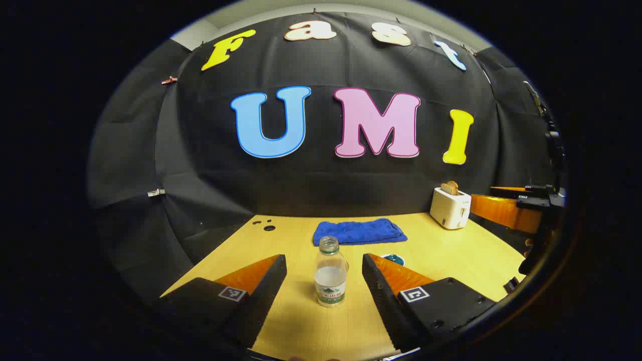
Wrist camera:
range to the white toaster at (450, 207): 51.0 cm.
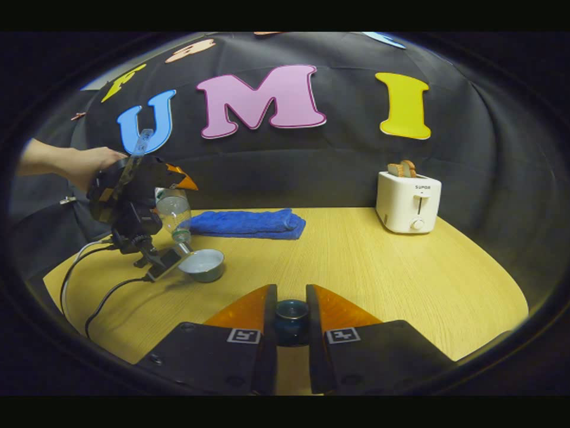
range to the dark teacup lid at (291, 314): 10.0 cm.
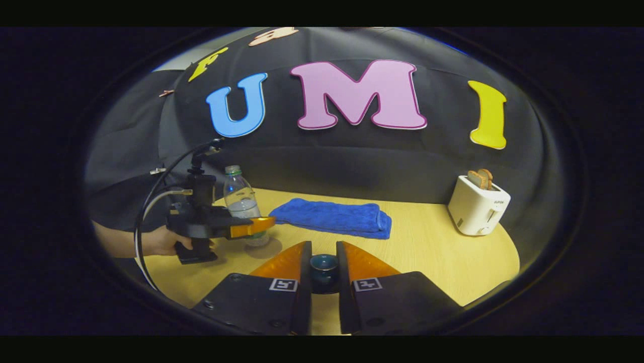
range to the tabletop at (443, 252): 28.8 cm.
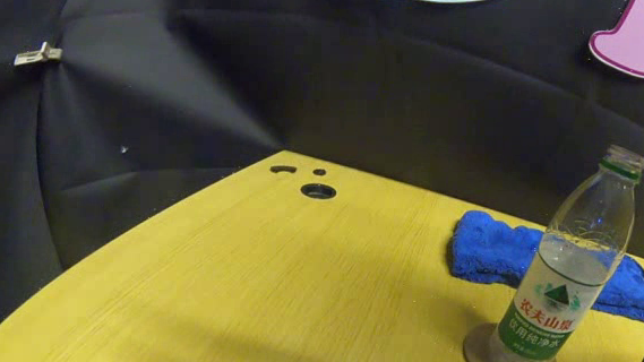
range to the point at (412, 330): 29.3 cm.
